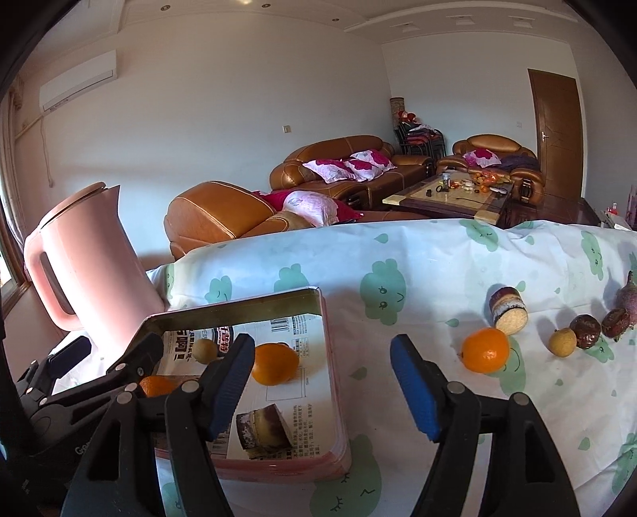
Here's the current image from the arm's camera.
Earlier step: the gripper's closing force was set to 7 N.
does the cut brown cylinder located at (509, 306) sit further than 6.8 cm away from the lens
Answer yes or no.
yes
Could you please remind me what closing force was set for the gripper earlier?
It was 7 N.
What's the as-the-crow-flies distance from the cut brown cylinder located at (509, 306) to the spot at (292, 153)?
279.5 cm
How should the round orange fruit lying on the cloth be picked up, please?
Close the jaws gently around its sides so that it is held firmly without being squashed or rolling away.
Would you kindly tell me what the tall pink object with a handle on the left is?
It looks like a pink electric kettle.
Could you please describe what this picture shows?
Black gripper jaws reach over a table with a patterned white cloth, where a tin and several fruit-like items sit beside a pink kettle, with brown sofas in the room behind.
